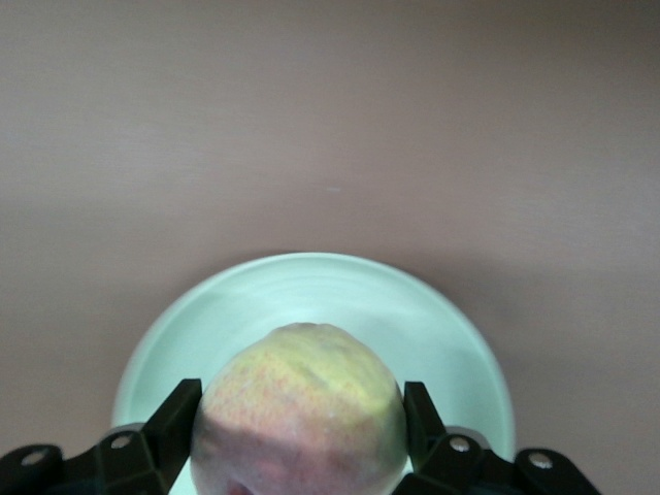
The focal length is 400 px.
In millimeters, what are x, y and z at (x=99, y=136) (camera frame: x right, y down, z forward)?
(-142, -68, 241)

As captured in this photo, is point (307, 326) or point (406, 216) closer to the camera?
point (307, 326)

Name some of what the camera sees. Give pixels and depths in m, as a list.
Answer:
- plate (308,283): 0.238 m
- peach (300,414): 0.116 m

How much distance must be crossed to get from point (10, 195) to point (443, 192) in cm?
26.5

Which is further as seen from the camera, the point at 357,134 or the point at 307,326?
the point at 357,134

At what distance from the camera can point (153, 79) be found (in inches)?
9.37

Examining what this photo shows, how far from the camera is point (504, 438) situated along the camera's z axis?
231 mm

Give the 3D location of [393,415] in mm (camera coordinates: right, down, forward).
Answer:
(20, 54, 128)

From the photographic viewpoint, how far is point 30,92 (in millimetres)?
239

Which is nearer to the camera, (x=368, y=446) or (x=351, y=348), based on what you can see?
(x=368, y=446)

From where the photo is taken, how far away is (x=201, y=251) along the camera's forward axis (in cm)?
24.5

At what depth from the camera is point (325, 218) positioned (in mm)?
242

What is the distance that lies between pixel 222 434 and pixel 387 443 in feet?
0.165

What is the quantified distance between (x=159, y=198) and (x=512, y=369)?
242 mm

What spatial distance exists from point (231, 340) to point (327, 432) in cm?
14.3

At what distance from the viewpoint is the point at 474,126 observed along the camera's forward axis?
0.239 metres

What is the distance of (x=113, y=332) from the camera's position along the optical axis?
9.87 inches

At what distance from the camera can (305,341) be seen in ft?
0.440
